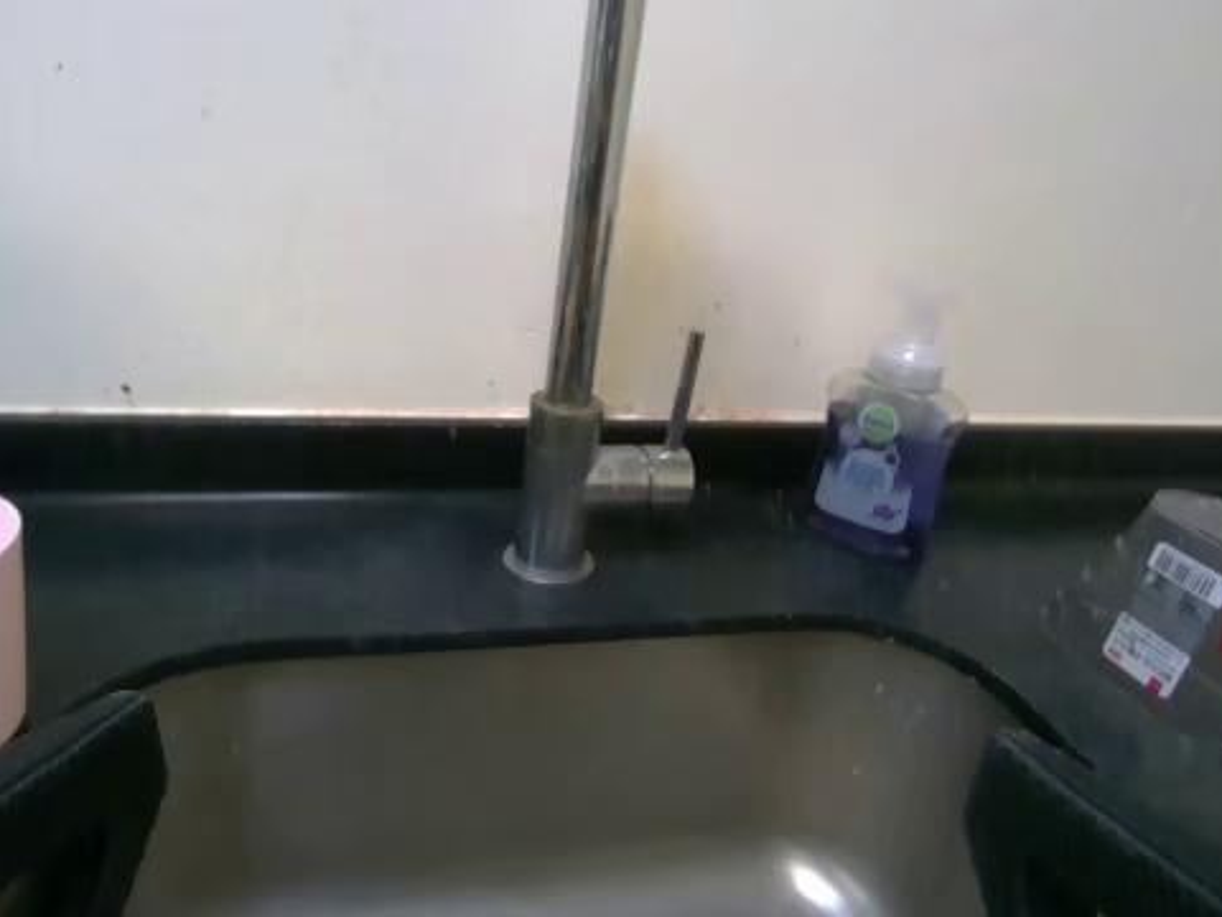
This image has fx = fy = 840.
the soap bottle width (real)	74 millimeters
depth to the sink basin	449 millimeters
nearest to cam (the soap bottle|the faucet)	the faucet
